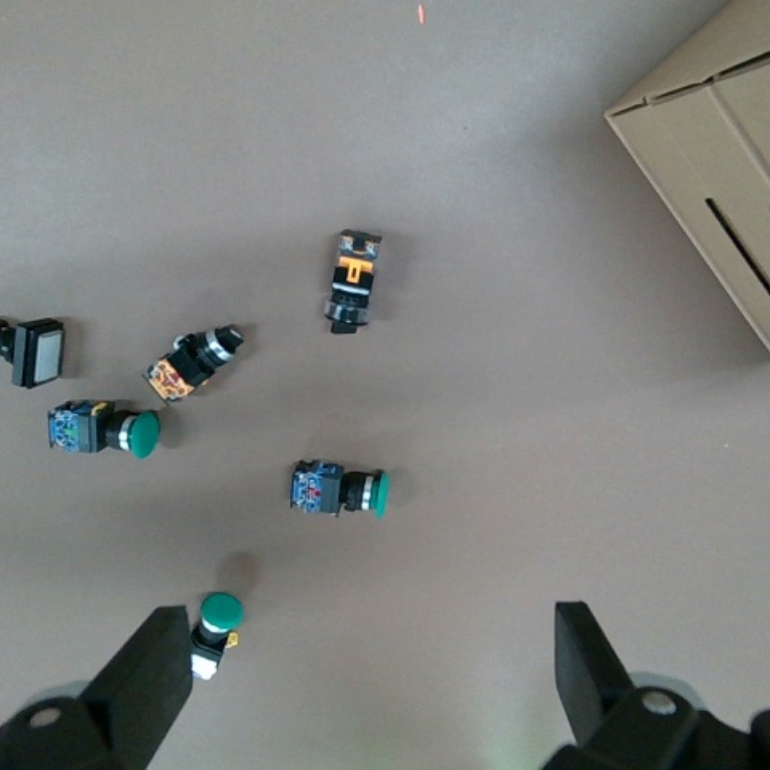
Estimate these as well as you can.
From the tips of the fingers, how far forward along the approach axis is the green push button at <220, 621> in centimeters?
36.6
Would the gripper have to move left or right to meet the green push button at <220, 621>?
left
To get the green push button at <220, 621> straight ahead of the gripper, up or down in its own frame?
down
